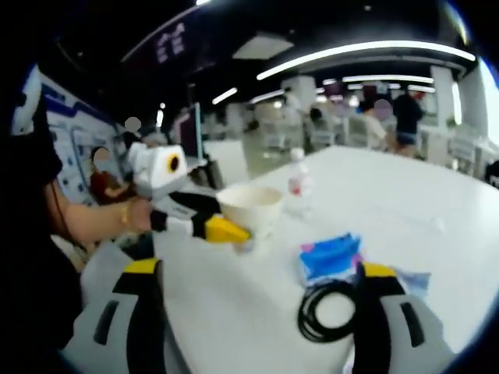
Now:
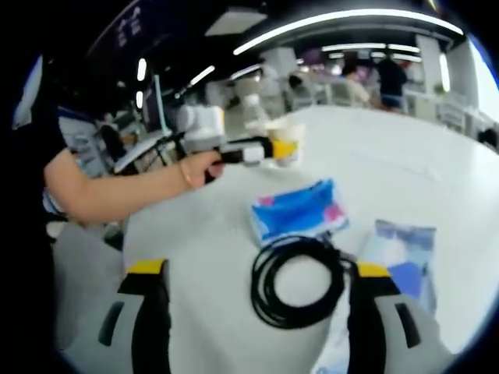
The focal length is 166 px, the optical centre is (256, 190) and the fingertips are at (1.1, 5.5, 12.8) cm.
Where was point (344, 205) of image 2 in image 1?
[366, 255]
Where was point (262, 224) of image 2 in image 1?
[306, 267]
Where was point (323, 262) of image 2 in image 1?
[350, 297]
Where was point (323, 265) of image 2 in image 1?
[349, 299]
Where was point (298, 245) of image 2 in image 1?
[332, 286]
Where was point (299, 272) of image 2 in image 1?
[332, 304]
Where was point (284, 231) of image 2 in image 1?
[322, 273]
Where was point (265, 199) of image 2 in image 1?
[306, 246]
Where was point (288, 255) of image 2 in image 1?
[326, 292]
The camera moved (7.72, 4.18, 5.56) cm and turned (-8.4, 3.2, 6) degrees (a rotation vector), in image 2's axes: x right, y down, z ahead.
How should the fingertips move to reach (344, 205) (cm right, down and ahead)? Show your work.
In image 1: (366, 255)
Lens distortion: too large to triangulate
Estimated depth ≈ 23.6 cm
Right of the camera ≈ 14.0 cm
Down from the camera ≈ 2.4 cm
From the fingertips = (right, down, depth) − fingertips = (14.0, 2.4, 23.6) − (1.1, 5.5, 12.8) = (12.9, -3.1, 10.8) cm
Between the fingers? no
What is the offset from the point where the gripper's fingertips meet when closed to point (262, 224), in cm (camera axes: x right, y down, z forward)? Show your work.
In image 1: (306, 267)
Lens distortion: too large to triangulate
Estimated depth ≈ 22.7 cm
Right of the camera = (x − centre x) × depth ÷ focal length = (262 − 256) × 22.7 ÷ 166 = 0.8 cm
Down from the camera = (y − centre y) × depth ÷ focal length = (224 − 190) × 22.7 ÷ 166 = 4.6 cm
From the fingertips = (right, down, depth) − fingertips = (0.8, 4.6, 22.7) − (1.1, 5.5, 12.8) = (-0.3, -0.9, 9.9) cm
Between the fingers? no
